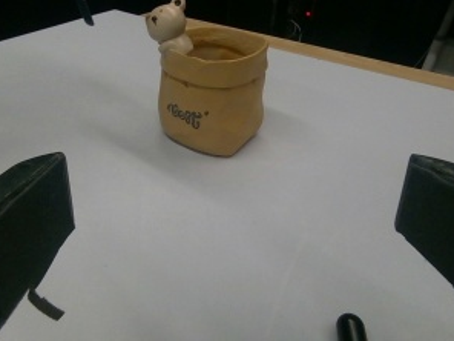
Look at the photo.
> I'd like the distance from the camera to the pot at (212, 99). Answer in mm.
~227 mm
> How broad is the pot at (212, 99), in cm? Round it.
~7 cm
